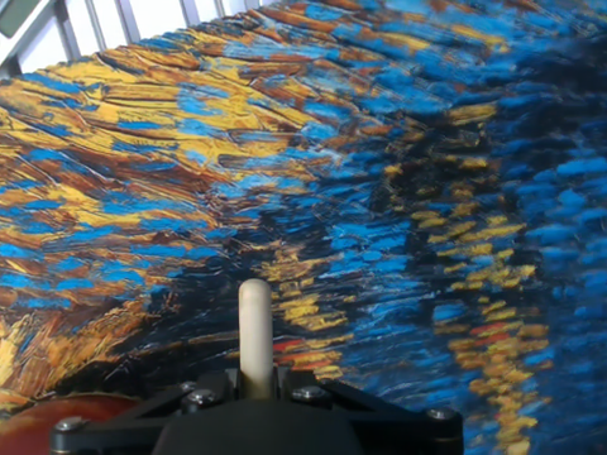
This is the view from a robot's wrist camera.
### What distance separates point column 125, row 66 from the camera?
Roughly 0.359 meters

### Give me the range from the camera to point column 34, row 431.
Roughly 0.313 meters

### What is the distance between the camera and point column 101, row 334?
Roughly 0.387 meters

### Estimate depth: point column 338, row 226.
Roughly 0.393 meters

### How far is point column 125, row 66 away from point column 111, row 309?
Roughly 0.162 meters

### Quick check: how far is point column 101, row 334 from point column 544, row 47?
Roughly 0.354 meters

